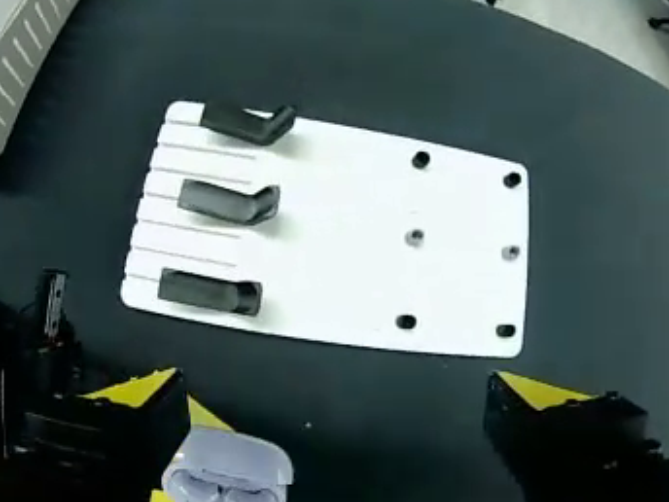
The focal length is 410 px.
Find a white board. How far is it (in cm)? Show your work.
Location: (341, 263)
Edges: (317, 338), (357, 128)
Size in pixels = sqrt((357 - 317)^2 + (338 - 128)^2) = 214 px
Actual size ≈ 15.8 cm
Depth = focal length * actual size / size in pixels = 410 * 15.8 / 214 = 30.3 cm
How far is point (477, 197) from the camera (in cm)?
30.9
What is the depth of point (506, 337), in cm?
28.1
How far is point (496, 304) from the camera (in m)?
0.292
